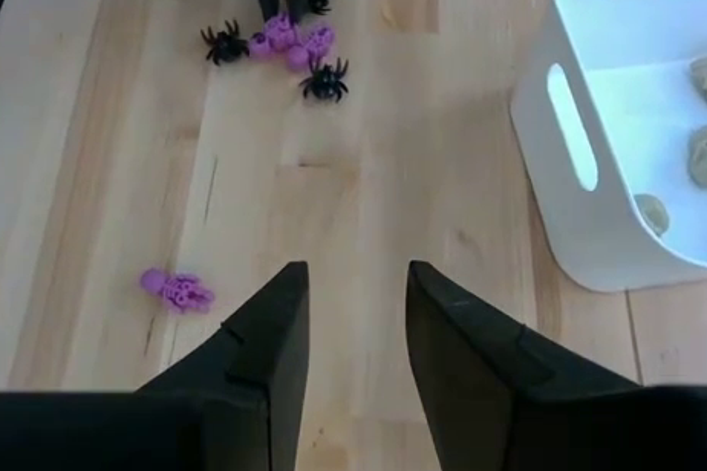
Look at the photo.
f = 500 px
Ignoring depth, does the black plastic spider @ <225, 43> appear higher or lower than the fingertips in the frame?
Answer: Higher
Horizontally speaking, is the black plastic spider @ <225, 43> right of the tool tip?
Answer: No
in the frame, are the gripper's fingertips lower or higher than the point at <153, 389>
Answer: Higher
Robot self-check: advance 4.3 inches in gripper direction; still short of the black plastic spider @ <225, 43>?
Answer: Yes
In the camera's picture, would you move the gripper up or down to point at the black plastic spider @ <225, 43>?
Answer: up
